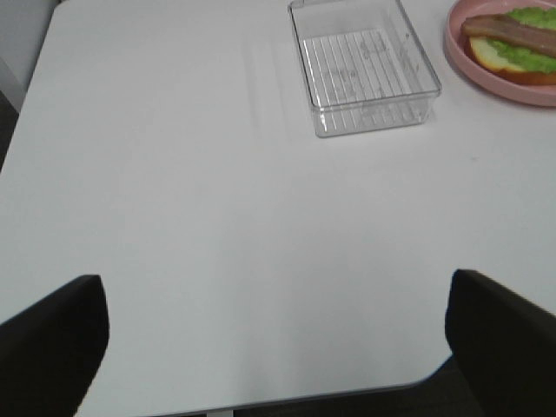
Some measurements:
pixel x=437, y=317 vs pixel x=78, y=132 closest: Pixel x=437, y=317
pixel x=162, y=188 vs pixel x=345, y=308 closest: Pixel x=345, y=308
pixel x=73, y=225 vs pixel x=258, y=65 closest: Pixel x=73, y=225
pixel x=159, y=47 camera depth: 0.579 meters
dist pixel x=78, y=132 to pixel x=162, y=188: 0.139 meters
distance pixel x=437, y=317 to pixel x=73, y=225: 0.344 meters
